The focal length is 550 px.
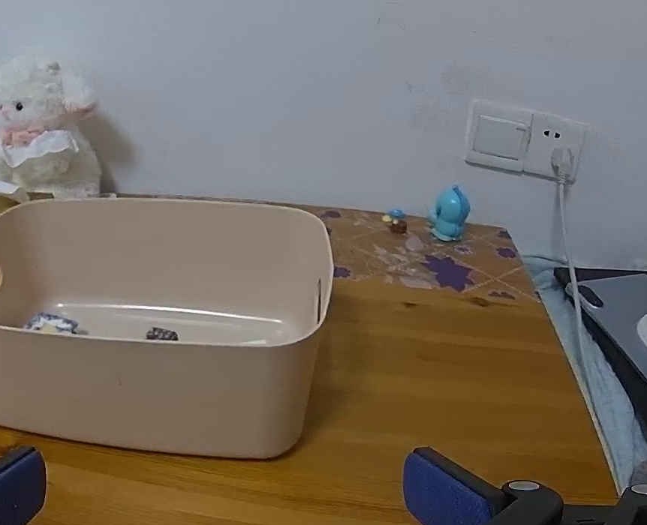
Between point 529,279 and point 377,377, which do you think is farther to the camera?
point 529,279

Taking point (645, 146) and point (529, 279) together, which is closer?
point (529, 279)

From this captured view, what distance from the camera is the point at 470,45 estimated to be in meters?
0.686

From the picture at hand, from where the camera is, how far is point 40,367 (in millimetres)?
319

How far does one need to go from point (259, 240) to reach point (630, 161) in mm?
594

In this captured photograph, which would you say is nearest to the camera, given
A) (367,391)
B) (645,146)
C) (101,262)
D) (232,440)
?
(232,440)

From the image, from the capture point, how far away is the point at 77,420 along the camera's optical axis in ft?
1.141

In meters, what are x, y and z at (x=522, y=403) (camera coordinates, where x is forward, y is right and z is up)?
(0.472, 0.181, -0.120)

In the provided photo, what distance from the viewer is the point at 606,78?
2.271ft

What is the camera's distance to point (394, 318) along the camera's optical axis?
1.863ft

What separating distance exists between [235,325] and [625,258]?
651 millimetres

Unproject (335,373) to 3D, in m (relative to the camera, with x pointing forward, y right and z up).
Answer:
(0.486, 0.012, -0.096)

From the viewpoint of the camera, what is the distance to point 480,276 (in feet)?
2.176

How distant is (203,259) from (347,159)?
32.6cm

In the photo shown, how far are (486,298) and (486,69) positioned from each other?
308mm

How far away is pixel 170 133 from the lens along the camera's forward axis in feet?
2.462

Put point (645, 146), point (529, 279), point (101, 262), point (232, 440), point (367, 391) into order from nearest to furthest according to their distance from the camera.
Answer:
point (232, 440) < point (367, 391) < point (101, 262) < point (529, 279) < point (645, 146)

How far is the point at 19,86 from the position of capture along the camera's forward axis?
0.611 m

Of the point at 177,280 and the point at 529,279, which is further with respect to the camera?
the point at 529,279

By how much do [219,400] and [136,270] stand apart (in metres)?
0.223

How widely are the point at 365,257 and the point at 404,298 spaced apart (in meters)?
0.091

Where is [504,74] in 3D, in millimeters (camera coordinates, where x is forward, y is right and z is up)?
(702, 249, 254)

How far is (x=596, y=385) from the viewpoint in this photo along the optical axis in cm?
59.7
